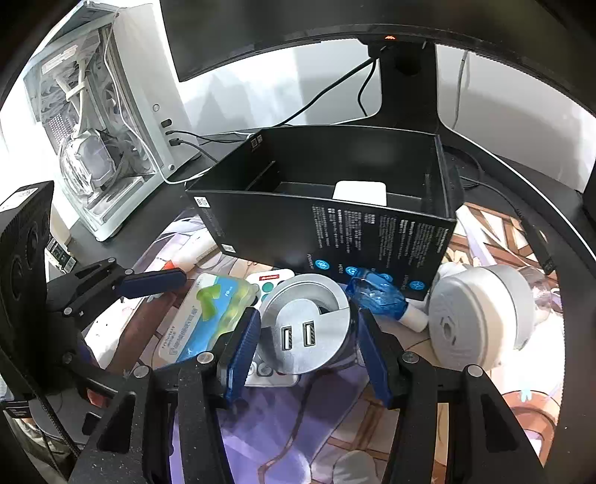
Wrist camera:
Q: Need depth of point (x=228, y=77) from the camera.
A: 20.2in
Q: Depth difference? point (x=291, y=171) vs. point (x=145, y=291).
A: 4.0in
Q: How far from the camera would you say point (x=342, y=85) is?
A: 17.2in
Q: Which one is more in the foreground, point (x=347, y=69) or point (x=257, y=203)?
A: Point (x=257, y=203)
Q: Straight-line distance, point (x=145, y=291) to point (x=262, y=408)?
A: 4.7in
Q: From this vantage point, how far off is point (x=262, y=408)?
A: 4.5in
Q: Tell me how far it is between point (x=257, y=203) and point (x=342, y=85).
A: 20.0in
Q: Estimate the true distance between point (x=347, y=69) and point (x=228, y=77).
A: 15.0in
